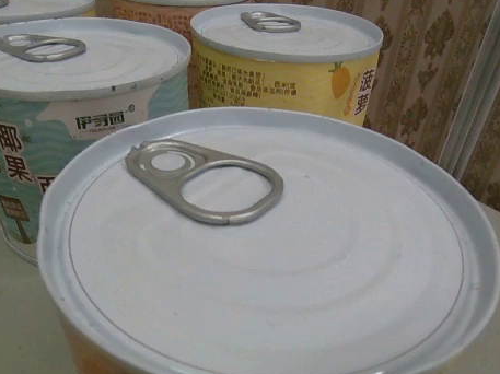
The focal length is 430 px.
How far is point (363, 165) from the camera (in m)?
0.088
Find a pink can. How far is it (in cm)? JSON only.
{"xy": [260, 313], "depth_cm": 6.0}
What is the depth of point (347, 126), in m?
0.095
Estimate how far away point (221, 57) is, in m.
0.148
